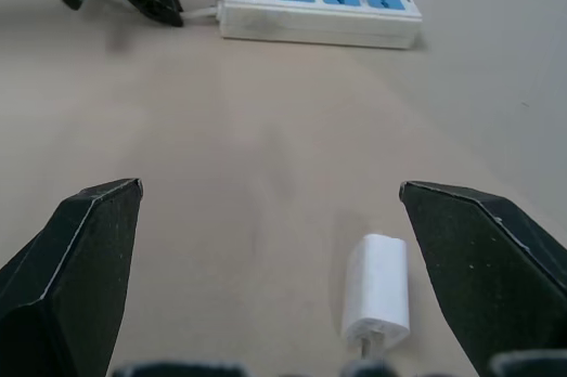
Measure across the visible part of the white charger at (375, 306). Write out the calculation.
Real size: about 5.8 cm
Opposite edges: (375, 234), (375, 358)
Size in pixels = 358 - 234 = 124 px
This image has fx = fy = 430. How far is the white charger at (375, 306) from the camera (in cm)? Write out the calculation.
Distance from the camera = focal length * real size / size in pixels = 430 * 5.8 / 124 = 20.1 cm
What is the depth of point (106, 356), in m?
0.074
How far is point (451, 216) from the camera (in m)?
0.082
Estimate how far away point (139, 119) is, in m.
0.278
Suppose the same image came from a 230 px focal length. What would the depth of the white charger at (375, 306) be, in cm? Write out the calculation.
Distance from the camera = focal length * real size / size in pixels = 230 * 5.8 / 124 = 10.8 cm
